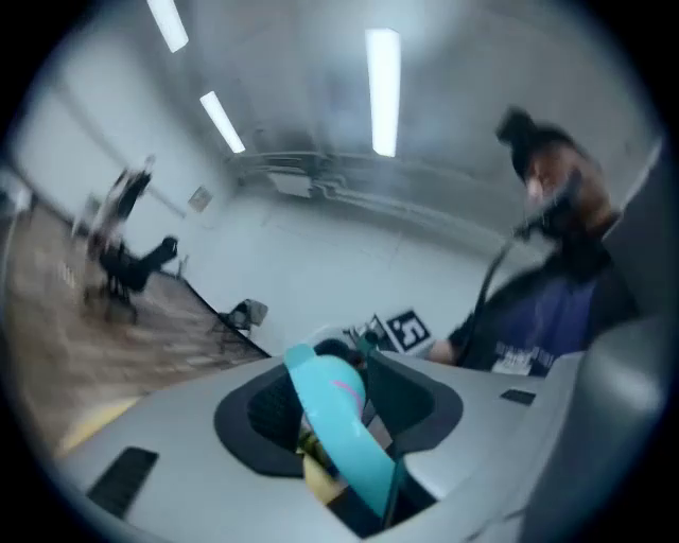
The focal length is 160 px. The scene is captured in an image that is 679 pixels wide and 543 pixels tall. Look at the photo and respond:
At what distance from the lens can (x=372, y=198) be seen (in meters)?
2.457

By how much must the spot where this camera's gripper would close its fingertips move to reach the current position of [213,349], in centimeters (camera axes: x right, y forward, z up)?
(-186.0, 173.6, -113.2)

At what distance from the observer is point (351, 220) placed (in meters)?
3.071

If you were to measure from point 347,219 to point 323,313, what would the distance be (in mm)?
1857

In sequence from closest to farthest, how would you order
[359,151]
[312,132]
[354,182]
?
[312,132] < [359,151] < [354,182]

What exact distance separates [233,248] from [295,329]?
8.327 ft

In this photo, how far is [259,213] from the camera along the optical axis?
12.126 ft

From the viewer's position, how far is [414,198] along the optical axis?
2741 mm

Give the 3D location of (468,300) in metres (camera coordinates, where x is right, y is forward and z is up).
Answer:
(2.053, 2.144, -0.510)

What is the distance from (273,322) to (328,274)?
1327 mm

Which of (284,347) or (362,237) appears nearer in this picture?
(284,347)

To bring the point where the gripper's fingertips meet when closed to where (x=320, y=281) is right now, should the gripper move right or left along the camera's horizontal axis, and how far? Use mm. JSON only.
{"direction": "left", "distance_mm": 341}

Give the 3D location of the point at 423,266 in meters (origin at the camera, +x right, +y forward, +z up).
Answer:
(1.389, 2.485, 0.036)

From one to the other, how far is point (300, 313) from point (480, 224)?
3.607 meters

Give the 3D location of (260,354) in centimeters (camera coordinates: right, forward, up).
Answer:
(-140.4, 246.1, -151.9)

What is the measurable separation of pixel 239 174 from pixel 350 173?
354.7cm

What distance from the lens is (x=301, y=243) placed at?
10.193 ft

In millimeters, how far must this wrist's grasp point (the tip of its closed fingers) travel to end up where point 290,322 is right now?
2788

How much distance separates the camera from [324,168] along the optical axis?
9.545ft

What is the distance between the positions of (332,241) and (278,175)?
1848mm

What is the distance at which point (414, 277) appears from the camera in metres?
2.461

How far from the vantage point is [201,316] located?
8.167 ft

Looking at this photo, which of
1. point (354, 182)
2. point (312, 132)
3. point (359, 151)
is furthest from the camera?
point (354, 182)

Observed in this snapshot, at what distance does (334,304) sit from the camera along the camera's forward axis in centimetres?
257.1

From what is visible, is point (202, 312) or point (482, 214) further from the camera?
point (202, 312)

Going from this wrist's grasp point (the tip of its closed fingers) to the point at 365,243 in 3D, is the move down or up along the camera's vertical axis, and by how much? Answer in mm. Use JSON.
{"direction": "up", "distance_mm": 514}

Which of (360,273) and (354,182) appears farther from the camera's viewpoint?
(354,182)
